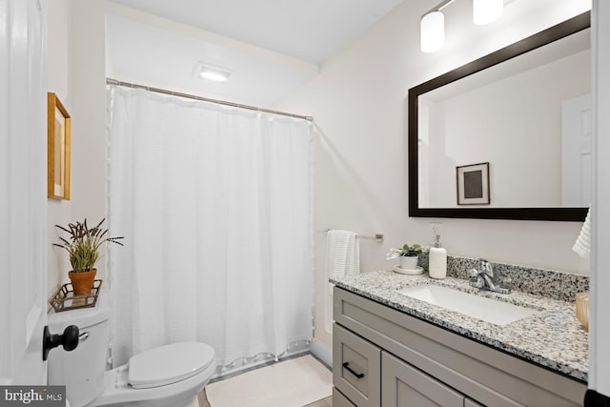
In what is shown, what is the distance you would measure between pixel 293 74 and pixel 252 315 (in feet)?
6.44

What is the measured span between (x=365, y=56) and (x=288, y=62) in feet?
2.16

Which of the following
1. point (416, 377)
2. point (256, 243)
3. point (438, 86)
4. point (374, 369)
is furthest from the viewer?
point (256, 243)

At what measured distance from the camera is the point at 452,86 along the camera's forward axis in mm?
1496

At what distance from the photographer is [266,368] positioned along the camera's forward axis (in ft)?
7.34

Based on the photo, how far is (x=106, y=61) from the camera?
72.7 inches

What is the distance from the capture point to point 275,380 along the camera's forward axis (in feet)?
6.84

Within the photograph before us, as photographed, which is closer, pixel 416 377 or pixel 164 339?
pixel 416 377

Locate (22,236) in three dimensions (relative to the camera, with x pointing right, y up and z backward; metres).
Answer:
(-0.47, -0.06, -0.50)

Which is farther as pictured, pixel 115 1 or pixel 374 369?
pixel 115 1

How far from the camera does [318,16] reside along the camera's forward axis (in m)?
1.92

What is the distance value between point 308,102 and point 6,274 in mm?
2494

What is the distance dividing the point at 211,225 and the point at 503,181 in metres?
1.72

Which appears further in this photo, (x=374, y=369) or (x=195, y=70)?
(x=195, y=70)

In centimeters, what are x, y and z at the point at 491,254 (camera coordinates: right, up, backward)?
(84, -23, -135)

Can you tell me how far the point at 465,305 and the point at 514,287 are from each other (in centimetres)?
21

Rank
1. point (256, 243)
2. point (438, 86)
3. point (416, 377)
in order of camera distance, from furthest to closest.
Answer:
point (256, 243), point (438, 86), point (416, 377)

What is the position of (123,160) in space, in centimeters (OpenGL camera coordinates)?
(-111, 26, -182)

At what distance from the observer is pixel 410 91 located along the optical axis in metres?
1.70

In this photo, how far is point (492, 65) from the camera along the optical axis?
133 cm

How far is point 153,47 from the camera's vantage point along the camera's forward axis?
2104 millimetres

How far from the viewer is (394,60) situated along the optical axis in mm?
1833

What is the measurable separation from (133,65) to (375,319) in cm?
252
